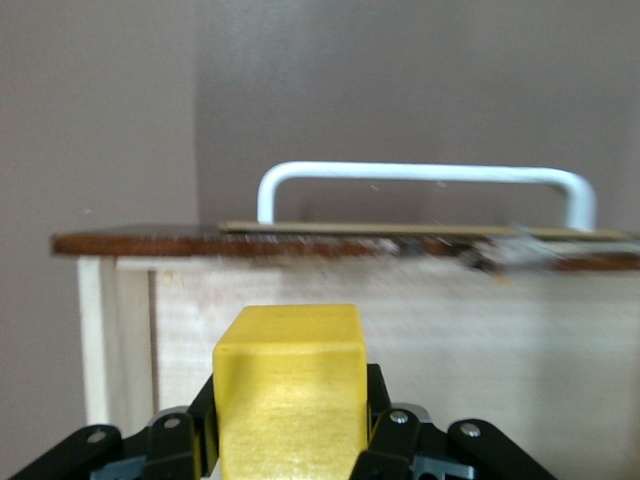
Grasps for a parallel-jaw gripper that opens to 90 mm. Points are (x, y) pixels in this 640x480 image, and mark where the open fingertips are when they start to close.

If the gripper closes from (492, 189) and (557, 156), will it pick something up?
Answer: No

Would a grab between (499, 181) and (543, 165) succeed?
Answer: No

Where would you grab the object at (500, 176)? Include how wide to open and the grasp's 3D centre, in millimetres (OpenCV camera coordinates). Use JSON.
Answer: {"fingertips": [[522, 192], [530, 153]], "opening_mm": 31, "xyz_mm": [163, -55, 308]}

